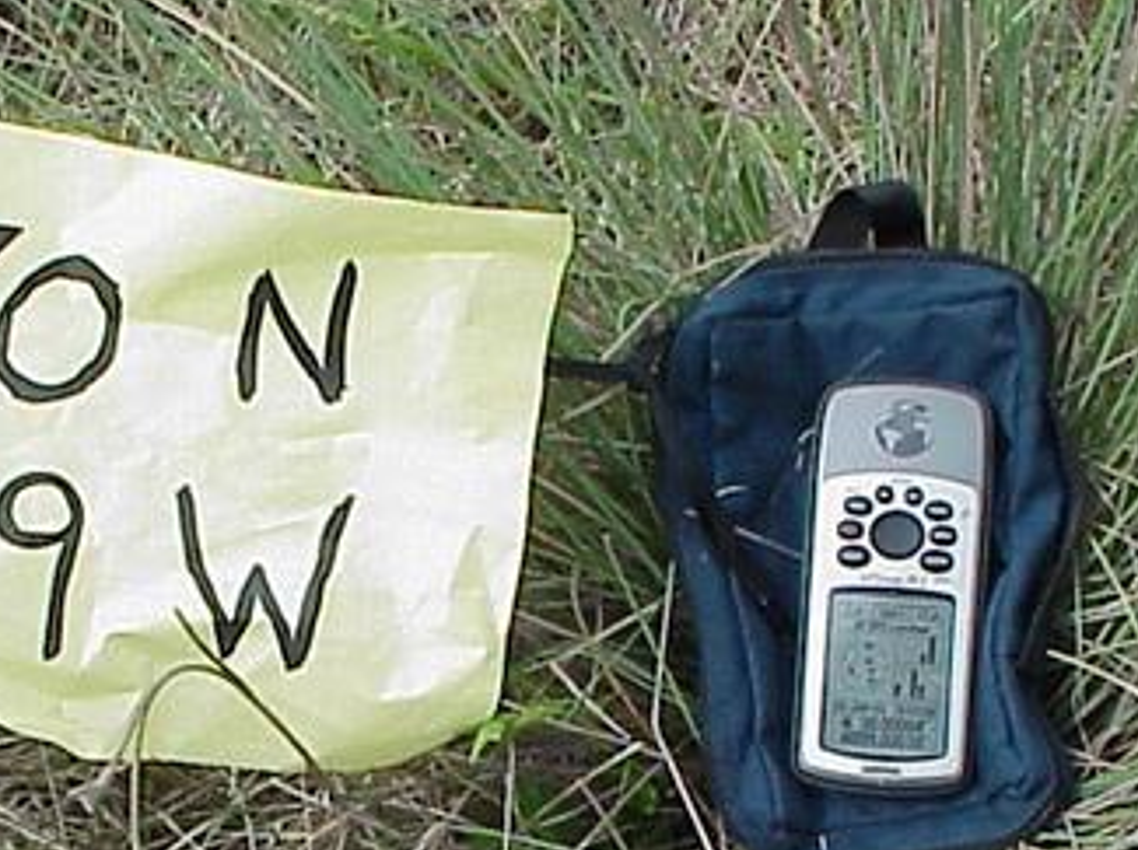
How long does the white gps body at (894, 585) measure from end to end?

0.15 m.

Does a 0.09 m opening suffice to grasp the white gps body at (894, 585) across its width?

Yes.

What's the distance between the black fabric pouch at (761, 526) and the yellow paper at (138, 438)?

0.25 m.

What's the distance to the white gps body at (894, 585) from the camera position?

1.46 m.

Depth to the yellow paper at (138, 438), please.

1.42 m.

